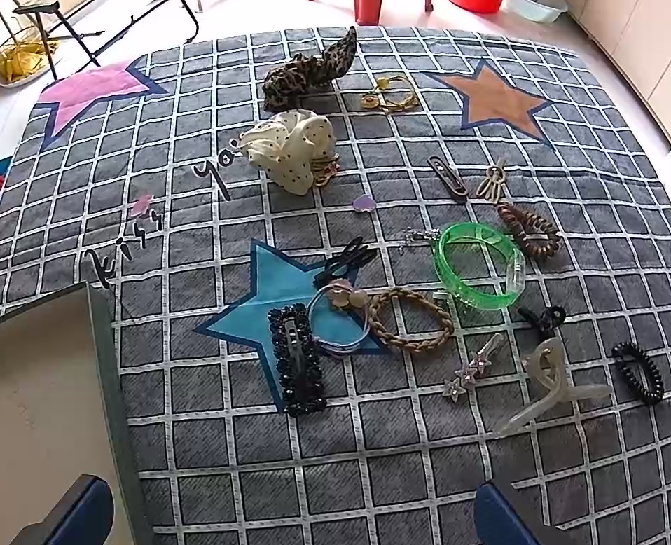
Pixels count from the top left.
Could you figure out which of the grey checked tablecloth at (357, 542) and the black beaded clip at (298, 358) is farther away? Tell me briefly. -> Farther: the black beaded clip
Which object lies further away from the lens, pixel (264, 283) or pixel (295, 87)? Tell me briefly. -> It would be pixel (295, 87).
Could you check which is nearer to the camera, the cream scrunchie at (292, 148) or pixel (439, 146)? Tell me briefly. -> It's the cream scrunchie at (292, 148).
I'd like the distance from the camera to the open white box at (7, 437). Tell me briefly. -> Somewhere near 25.4 centimetres.
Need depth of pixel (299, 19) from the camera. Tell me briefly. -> It's 148.3 centimetres away.
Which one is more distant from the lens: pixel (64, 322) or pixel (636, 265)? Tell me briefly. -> My answer is pixel (636, 265).
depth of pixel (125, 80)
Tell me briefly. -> Its depth is about 46.2 centimetres.
